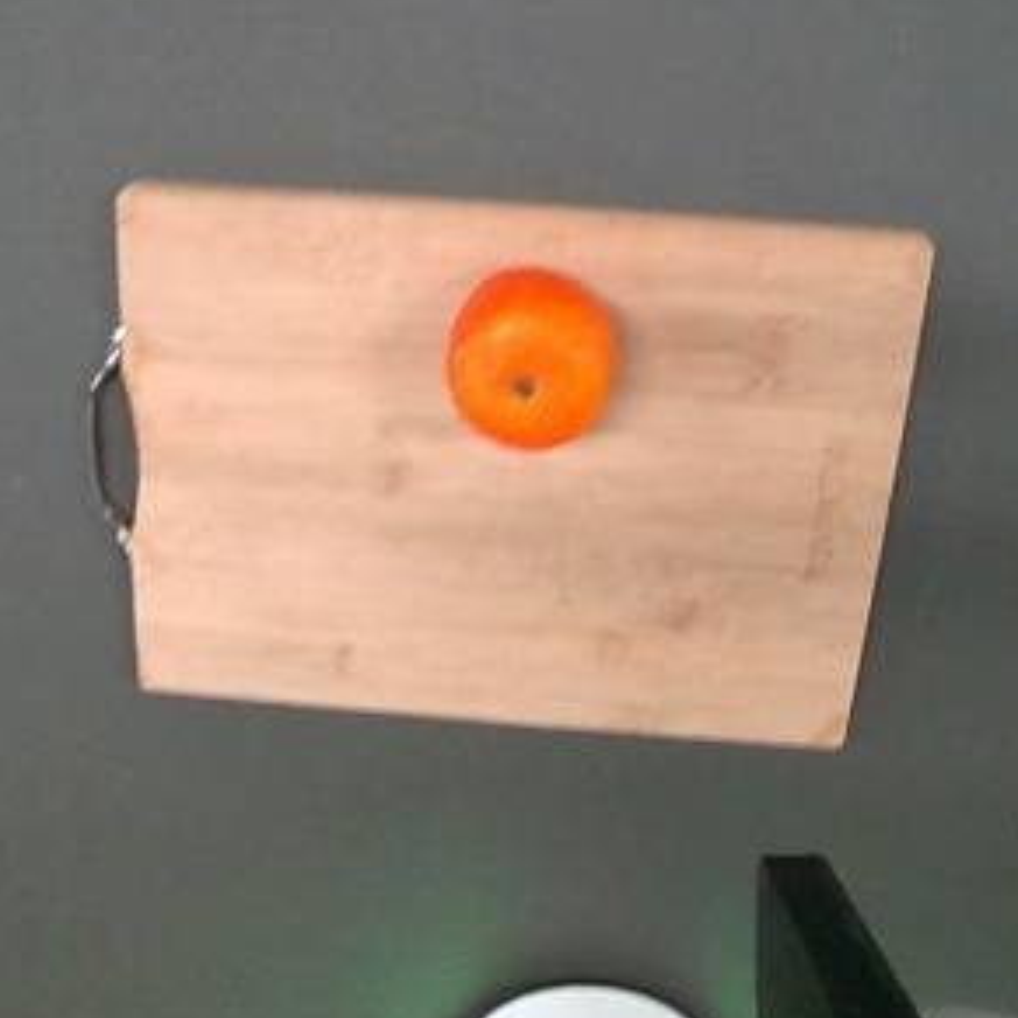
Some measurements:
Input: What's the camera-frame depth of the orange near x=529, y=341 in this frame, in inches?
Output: ~19.9in
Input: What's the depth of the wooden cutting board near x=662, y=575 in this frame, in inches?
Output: ~23.5in
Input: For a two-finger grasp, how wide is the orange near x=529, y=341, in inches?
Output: ~2.4in
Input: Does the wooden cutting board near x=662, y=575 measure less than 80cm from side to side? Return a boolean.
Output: true
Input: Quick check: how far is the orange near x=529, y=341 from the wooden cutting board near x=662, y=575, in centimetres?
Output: ~14.7cm
